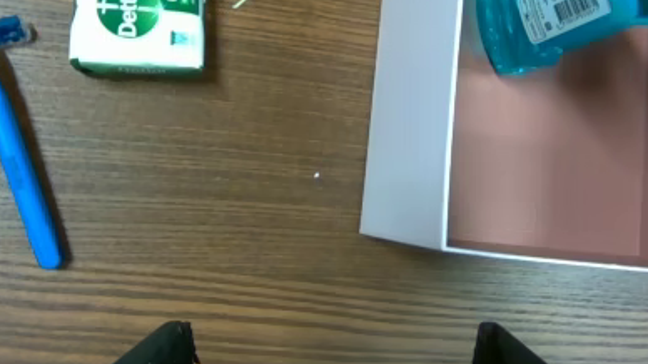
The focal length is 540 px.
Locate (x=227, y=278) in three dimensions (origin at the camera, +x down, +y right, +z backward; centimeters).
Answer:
(4.7, -4.7, -27.2)

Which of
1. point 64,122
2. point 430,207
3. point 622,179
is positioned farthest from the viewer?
point 622,179

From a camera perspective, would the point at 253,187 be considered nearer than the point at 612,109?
Yes

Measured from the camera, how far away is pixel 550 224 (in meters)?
0.321

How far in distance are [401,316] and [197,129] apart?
0.146m

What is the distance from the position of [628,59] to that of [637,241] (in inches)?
4.61

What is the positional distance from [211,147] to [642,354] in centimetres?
29.1

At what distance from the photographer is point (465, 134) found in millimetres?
308

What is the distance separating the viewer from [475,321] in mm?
307

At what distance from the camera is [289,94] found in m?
0.283

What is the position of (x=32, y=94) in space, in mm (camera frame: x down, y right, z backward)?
(-41, -135, -252)

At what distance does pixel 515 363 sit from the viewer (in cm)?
7.6

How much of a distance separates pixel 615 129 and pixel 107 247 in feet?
0.996

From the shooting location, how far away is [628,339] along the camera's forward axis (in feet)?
1.098

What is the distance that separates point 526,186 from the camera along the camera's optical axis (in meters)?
0.318

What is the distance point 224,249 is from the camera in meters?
0.272

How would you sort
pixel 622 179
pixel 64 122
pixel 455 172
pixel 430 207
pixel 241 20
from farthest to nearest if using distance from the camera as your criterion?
pixel 622 179
pixel 455 172
pixel 241 20
pixel 64 122
pixel 430 207

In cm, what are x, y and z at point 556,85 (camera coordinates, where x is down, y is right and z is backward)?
(-5.9, 14.3, -32.6)

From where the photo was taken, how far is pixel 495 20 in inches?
11.56

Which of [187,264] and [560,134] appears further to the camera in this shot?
[560,134]

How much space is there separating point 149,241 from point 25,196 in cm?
5.7

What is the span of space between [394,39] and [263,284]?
0.464 ft

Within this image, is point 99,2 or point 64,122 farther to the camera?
point 64,122
